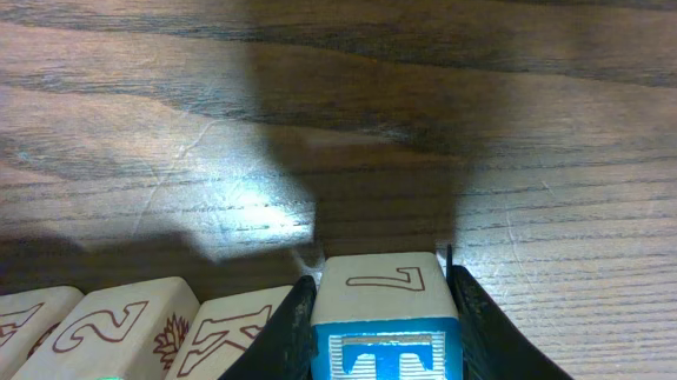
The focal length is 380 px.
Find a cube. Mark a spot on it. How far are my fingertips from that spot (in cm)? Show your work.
Where the fingertips would meet: at (372, 306), depth ≈ 9.5 cm
Cube: at (385, 325), depth ≈ 7.4 cm
Ahead = object depth - fingertip depth = 7.4 - 9.5 = -2.1 cm
Right of the fingertips ≈ 0.3 cm
Down from the fingertips ≈ -0.4 cm
Distance = √(ahead² + right² + down²) = √((-2.1)² + 0.3² + (-0.4)²) = 2.2 cm
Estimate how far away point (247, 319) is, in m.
0.098
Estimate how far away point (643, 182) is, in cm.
9.3
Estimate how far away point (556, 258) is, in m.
0.103
